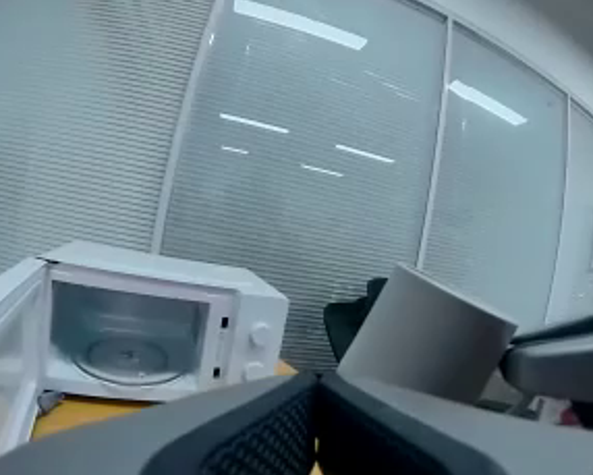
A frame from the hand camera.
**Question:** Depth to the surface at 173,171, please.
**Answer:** It's about 42.4 inches away.

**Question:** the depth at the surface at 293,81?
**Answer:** 46.3 inches from the camera.

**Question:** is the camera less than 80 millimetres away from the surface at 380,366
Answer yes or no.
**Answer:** No.

